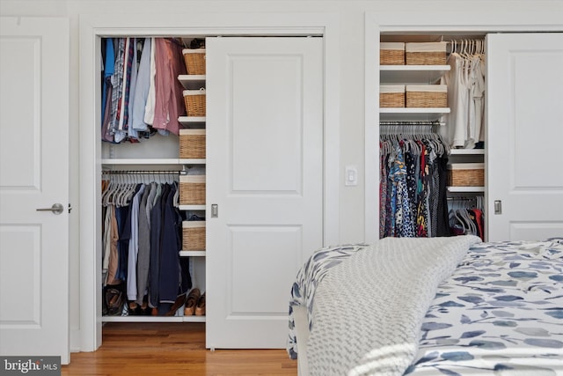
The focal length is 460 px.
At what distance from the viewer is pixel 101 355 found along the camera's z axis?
2.76 meters

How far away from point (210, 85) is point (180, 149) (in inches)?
18.9

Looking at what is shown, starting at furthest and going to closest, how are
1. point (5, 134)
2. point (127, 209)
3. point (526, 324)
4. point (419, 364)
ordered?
point (127, 209), point (5, 134), point (526, 324), point (419, 364)

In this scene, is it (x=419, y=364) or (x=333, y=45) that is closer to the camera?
(x=419, y=364)

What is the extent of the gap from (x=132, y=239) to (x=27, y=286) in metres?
0.69

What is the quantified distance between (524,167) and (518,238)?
0.43 meters

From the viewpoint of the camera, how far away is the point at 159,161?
305 centimetres

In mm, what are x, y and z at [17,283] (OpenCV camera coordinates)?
(-1510, 543, 2648)

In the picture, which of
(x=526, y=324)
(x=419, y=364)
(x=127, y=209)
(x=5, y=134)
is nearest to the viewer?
(x=419, y=364)

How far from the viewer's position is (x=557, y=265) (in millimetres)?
1366

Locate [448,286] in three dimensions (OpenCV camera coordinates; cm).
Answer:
(42, 25, 118)

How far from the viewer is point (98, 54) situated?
9.32 feet

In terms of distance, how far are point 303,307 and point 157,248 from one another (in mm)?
1579

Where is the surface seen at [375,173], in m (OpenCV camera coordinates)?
(0.56, -0.08, 2.79)

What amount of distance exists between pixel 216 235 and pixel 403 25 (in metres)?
1.68

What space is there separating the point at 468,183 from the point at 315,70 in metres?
1.23

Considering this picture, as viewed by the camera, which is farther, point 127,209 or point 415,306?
point 127,209

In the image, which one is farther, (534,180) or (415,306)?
(534,180)

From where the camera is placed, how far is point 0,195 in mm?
2656

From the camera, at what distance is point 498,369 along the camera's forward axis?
0.72m

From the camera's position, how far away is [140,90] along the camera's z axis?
3.05 meters

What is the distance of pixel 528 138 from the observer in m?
2.79

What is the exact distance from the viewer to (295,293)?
6.13 feet
